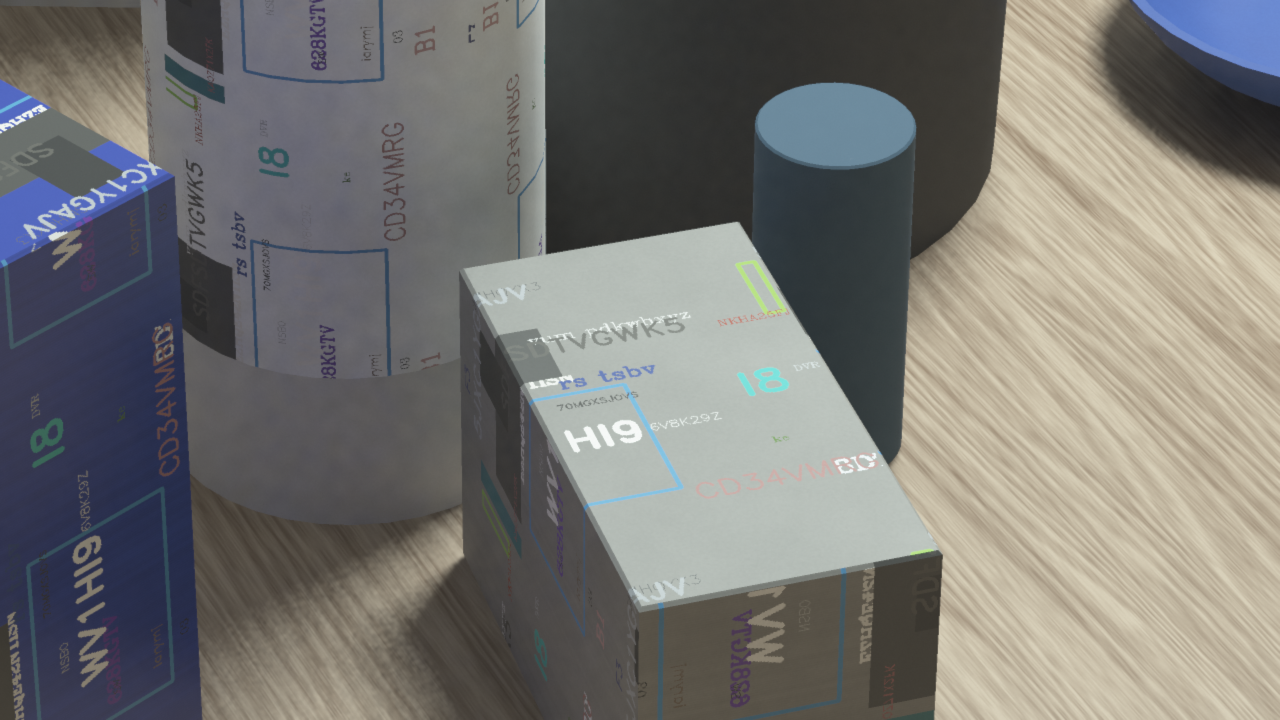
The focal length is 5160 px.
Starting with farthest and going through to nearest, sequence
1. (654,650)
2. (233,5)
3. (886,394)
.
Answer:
1. (886,394)
2. (233,5)
3. (654,650)

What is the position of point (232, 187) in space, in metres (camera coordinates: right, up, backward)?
(-0.088, 0.037, -1.110)

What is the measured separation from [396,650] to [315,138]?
11.3 cm

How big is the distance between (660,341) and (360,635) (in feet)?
0.329

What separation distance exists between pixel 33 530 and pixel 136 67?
0.347 meters

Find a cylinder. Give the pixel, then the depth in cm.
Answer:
(842, 235), 113.0 cm

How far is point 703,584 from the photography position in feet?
3.315

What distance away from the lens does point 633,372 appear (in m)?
1.070

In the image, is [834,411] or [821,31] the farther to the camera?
[821,31]

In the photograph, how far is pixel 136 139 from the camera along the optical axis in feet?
4.216

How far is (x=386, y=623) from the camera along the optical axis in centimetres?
112.5

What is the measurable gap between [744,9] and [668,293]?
0.346 ft

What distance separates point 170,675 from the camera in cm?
103.3

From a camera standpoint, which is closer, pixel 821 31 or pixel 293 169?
pixel 293 169

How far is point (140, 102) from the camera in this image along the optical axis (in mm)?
1299

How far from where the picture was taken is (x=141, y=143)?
1.283 metres

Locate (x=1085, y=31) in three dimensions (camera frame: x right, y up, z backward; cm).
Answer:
(11.5, 8.5, -133.2)

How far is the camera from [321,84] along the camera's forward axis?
1.088 metres
